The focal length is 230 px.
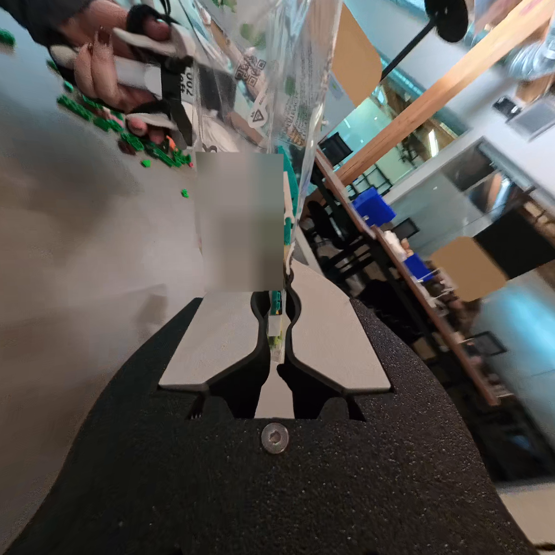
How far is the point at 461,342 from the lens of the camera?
60.31 inches

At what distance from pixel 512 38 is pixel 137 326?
3605 mm

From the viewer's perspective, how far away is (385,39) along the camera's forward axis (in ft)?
12.748

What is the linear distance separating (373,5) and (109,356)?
20.958ft

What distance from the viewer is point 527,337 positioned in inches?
105.22

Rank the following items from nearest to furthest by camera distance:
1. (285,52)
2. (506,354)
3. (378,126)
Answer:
1. (285,52)
2. (506,354)
3. (378,126)

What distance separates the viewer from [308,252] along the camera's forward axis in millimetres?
663

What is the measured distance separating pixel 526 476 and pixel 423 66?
5.516 m

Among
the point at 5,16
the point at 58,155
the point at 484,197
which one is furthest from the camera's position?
the point at 484,197

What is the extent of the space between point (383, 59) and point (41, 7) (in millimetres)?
5607

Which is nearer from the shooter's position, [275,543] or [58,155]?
[275,543]

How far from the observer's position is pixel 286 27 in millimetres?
83

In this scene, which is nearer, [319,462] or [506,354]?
[319,462]

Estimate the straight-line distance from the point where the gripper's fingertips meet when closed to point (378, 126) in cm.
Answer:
524.9

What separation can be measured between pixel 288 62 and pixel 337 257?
2.148m

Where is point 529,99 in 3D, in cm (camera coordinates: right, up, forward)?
(304.9, 215.4, 281.5)

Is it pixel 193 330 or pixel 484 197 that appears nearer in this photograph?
pixel 193 330

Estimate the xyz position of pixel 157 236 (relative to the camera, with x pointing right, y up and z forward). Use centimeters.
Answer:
(-14.6, 5.0, 28.2)

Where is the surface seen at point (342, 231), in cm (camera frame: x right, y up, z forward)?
(64.7, 45.9, 230.3)

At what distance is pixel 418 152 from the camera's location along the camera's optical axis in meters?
3.919

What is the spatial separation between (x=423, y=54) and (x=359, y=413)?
5363 millimetres

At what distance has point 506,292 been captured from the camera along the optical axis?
2821 millimetres

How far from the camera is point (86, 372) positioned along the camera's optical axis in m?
0.166

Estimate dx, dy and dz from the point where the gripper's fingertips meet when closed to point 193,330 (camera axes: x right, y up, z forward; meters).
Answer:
(-0.029, -0.028, -0.064)

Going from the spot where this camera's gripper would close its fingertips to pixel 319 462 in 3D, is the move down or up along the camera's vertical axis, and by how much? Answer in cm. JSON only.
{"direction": "down", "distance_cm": 4.6}

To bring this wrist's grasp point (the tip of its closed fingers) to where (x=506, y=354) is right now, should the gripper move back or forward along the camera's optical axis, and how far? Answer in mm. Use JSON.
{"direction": "forward", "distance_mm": 2615}

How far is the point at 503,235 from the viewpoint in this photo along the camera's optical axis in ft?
3.927
